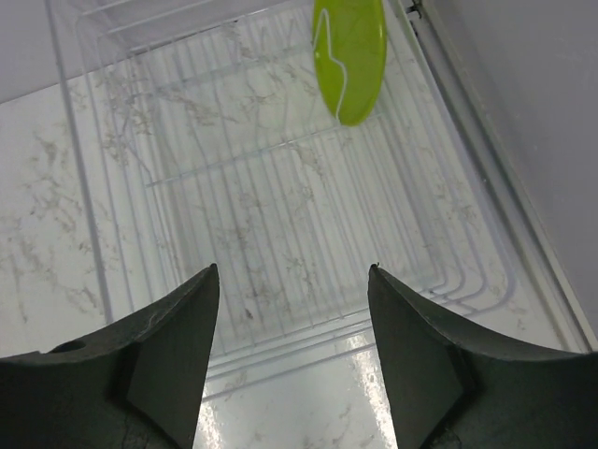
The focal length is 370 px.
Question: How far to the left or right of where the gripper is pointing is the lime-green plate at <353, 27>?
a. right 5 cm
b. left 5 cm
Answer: a.

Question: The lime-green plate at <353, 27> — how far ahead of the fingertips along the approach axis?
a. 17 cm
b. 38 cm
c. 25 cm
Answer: c.

